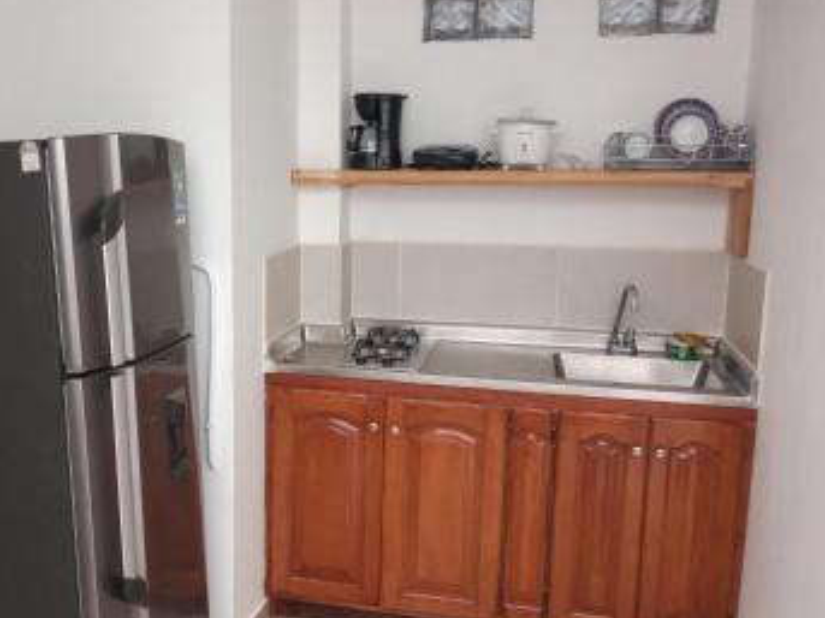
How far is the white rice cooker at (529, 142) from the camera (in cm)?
282.6
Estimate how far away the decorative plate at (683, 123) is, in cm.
280.5
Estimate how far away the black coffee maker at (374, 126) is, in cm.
298.8
